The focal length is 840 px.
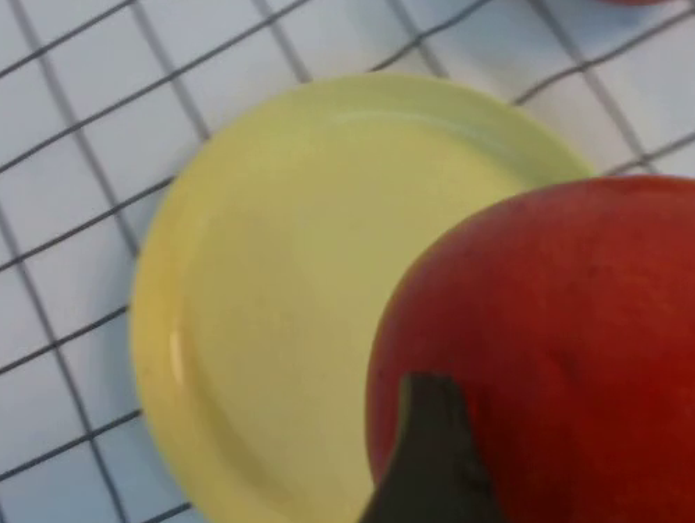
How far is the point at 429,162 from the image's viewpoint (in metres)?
0.310

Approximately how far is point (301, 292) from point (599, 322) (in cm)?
21.5

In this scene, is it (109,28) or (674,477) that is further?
(109,28)

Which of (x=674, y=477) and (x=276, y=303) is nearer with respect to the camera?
(x=674, y=477)

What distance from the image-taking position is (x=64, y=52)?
0.357m

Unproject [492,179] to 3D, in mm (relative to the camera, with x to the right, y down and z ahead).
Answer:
(52, -30, 304)

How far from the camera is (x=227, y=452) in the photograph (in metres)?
0.308

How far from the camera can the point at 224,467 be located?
305 mm

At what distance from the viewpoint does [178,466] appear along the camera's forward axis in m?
0.296

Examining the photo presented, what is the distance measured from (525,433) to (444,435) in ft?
0.046

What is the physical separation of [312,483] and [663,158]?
0.168 m

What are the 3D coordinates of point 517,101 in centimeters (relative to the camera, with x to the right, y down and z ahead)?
(6.2, -5.9, 31.0)

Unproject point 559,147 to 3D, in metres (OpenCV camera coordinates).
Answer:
(0.071, -0.039, 0.286)

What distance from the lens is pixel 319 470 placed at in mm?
302

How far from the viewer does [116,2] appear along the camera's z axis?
1.167ft

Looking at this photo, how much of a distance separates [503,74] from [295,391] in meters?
0.140

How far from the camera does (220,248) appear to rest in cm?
32.3

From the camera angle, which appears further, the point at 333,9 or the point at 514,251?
the point at 333,9

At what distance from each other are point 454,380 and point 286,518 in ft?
0.662

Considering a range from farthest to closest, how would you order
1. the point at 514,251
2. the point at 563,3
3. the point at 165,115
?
the point at 165,115 > the point at 563,3 > the point at 514,251

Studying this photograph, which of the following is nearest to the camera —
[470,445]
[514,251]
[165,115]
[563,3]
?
[470,445]

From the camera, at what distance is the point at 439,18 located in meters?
0.322
